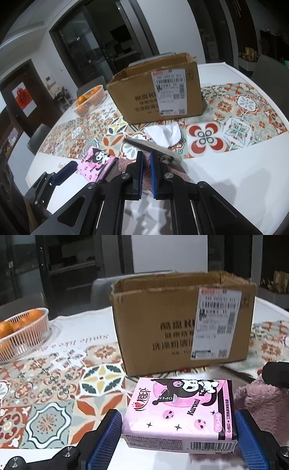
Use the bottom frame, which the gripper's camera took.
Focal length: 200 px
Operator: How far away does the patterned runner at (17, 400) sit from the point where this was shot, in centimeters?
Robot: 34.3cm
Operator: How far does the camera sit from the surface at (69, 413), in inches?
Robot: 11.8in
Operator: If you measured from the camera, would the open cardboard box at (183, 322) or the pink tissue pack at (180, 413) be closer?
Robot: the pink tissue pack
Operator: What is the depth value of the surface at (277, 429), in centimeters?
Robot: 12.3cm
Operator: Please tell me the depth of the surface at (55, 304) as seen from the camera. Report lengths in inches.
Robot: 63.7in
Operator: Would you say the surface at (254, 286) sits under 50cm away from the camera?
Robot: yes
